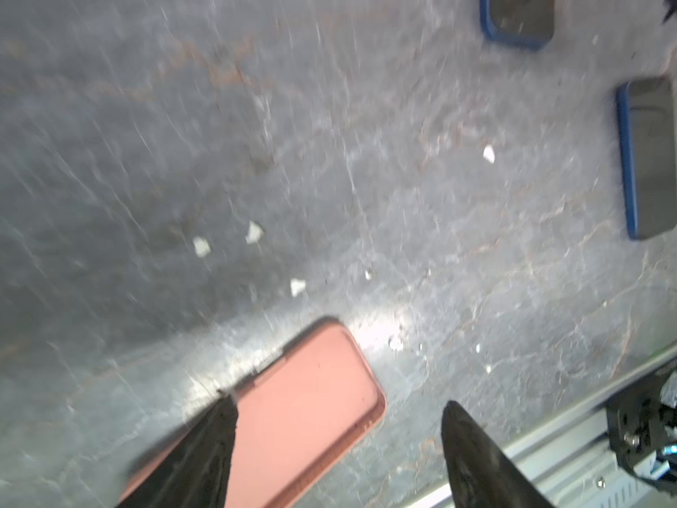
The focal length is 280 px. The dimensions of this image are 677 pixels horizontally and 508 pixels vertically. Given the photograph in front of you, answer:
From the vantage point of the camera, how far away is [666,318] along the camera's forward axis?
317mm

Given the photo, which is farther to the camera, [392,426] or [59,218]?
[392,426]

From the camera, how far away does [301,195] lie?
0.594 feet

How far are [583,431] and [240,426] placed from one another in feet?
1.05

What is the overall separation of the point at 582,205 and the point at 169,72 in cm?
34.6

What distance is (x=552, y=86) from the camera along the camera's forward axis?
24.7cm

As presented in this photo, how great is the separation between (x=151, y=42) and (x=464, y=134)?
211mm

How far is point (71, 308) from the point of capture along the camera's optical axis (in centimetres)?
14.6

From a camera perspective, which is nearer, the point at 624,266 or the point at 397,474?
the point at 397,474

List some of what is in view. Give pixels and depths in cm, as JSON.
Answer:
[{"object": "blue-edged phone", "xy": [648, 158], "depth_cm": 28.0}]

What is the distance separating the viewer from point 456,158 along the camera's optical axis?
218mm

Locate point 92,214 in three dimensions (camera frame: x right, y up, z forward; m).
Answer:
(-0.128, 0.019, 0.147)

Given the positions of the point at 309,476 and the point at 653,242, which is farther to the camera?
the point at 653,242

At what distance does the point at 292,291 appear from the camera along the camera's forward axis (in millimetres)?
182

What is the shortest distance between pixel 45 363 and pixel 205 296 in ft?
0.26

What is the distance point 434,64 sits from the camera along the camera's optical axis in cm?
20.8

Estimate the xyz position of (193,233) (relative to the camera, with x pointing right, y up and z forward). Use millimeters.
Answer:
(-83, 11, 162)

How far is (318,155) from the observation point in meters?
0.18
